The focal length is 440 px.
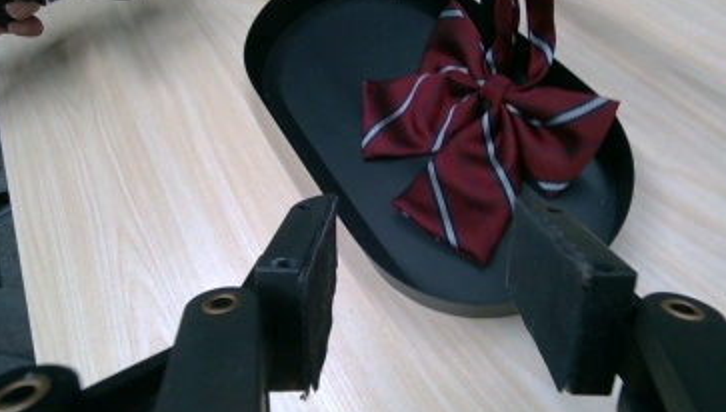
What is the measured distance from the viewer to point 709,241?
0.699 feet

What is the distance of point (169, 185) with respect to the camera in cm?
31.1

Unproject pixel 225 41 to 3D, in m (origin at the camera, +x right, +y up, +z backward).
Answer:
(-0.118, 0.142, -0.373)

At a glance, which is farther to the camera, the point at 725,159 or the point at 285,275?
the point at 725,159

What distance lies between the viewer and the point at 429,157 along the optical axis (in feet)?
0.89

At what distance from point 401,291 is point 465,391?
0.188 ft

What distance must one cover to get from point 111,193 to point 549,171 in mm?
296

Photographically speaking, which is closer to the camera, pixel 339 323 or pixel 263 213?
pixel 339 323

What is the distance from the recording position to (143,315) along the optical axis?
26.8cm

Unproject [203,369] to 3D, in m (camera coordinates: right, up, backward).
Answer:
(-0.020, -0.021, -0.056)

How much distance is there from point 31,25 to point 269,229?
31.0cm

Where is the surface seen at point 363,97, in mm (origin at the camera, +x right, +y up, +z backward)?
(0, 77, -306)

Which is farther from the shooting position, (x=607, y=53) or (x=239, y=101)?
(x=239, y=101)

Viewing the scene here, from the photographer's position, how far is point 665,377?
5.5 centimetres

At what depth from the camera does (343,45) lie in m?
0.34

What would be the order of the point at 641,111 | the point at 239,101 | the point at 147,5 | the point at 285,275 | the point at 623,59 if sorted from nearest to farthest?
the point at 285,275
the point at 641,111
the point at 623,59
the point at 239,101
the point at 147,5

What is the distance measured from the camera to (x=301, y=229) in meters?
0.09

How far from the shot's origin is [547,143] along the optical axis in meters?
0.23

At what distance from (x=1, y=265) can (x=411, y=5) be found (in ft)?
4.43

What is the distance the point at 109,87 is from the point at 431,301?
13.15 inches

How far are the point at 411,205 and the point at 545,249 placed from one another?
0.17 m

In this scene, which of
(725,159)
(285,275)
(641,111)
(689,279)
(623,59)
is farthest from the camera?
(623,59)

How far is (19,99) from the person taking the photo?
39.8cm
